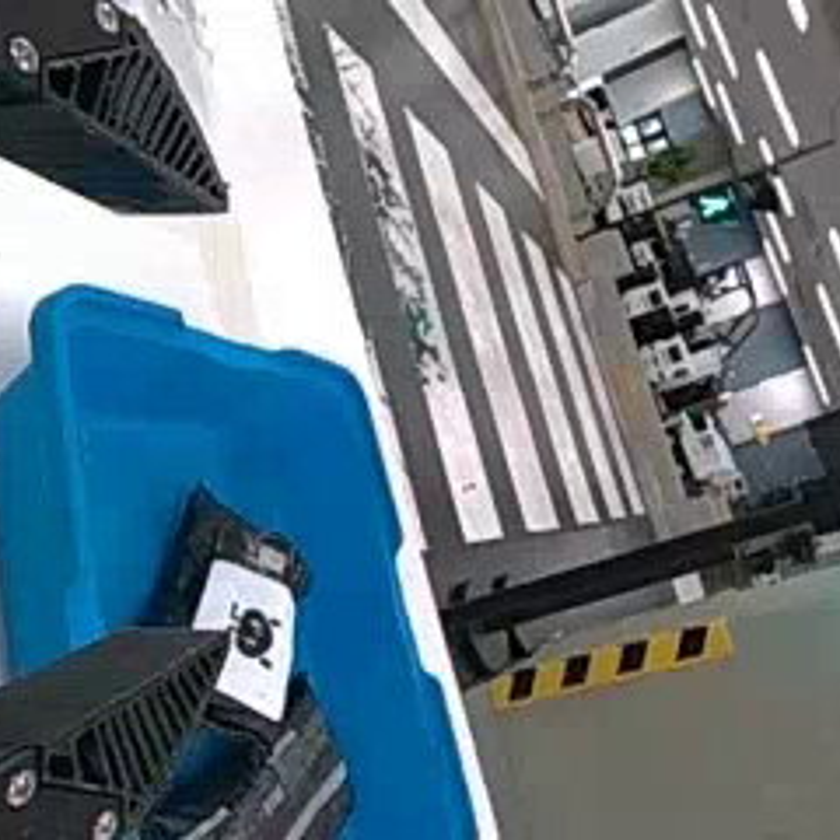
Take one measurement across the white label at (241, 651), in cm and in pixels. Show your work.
Physical size ≈ 6.0 cm
Opposite edges: (234, 699), (253, 571)
Size in pixels = √((253 - 234)² + (699 - 571)²) = 129 px
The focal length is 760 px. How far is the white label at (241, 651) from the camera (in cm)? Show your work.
Distance from the camera = focal length · physical size / size in pixels = 760 · 6.0 / 129 = 35.3 cm
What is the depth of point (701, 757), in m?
2.24
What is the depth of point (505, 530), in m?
3.17
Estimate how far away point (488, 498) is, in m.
3.09
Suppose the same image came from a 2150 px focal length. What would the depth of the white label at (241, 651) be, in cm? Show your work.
Distance from the camera = focal length · physical size / size in pixels = 2150 · 6.0 / 129 = 100.0 cm
